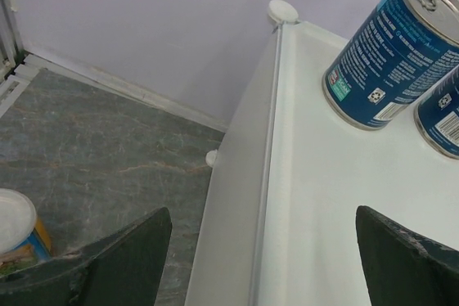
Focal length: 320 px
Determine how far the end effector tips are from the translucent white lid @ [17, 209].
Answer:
It measures 29.0 cm.
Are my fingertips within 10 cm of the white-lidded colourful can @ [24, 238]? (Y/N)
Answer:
N.
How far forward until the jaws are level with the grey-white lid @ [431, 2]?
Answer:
About 19.7 cm, forward only.
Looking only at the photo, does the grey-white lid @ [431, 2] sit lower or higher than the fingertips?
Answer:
In the photo, the grey-white lid @ [431, 2] appears higher than the fingertips.
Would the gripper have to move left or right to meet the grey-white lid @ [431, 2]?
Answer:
Going by the photo, right.
